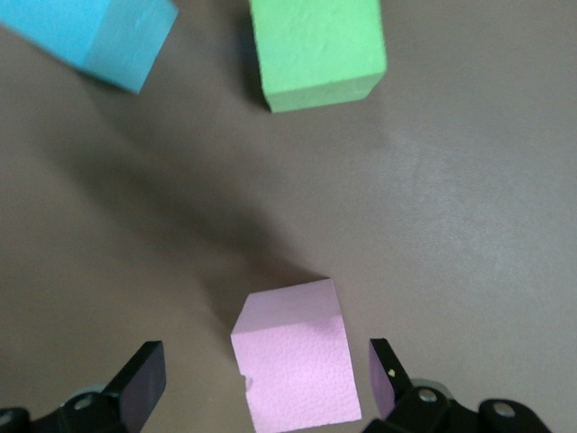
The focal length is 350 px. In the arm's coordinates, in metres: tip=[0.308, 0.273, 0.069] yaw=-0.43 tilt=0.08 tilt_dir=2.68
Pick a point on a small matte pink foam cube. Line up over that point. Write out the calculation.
Small matte pink foam cube: at (289, 337)
Where the gripper would land: (270, 333)
Gap right in the picture ≈ 0.010 m
Gap up in the picture ≈ -0.002 m
Picture right, in the arm's axes = (cos(yaw), sin(yaw)) = (cos(-0.43), sin(-0.43)) = (0.909, -0.417)
Picture up, in the arm's axes = (-sin(yaw), cos(yaw)) = (0.417, 0.909)
Move = gap right × picture right + gap up × picture up = 0.010 × (0.909, -0.417) + (-0.002) × (0.417, 0.909) = (0.008, -0.006) m
New position = tip + move = (0.308, 0.273) + (0.008, -0.006) = (0.316, 0.267) m
Length of the move = √(0.008² + (-0.006)²) = 0.010 m
Lined up before moving (within 0.02 m)? 0.010 < 0.02, so yes
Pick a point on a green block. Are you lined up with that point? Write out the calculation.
Green block: at (319, 47)
Where the gripper would land: (270, 333)
Gap right in the picture ≈ 0.026 m
Gap up in the picture ≈ 0.138 m
Picture right, in the arm's axes = (cos(yaw), sin(yaw)) = (cos(-0.43), sin(-0.43)) = (0.909, -0.417)
Picture up, in the arm's axes = (-sin(yaw), cos(yaw)) = (0.417, 0.909)
Move = gap right × picture right + gap up × picture up = 0.026 × (0.909, -0.417) + 0.138 × (0.417, 0.909) = (0.081, 0.115) m
New position = tip + move = (0.308, 0.273) + (0.081, 0.115) = (0.389, 0.388) m
Length of the move = √(0.081² + 0.115²) = 0.141 m
Lined up (within 0.02 m)? 0.141 ≥ 0.02, so no
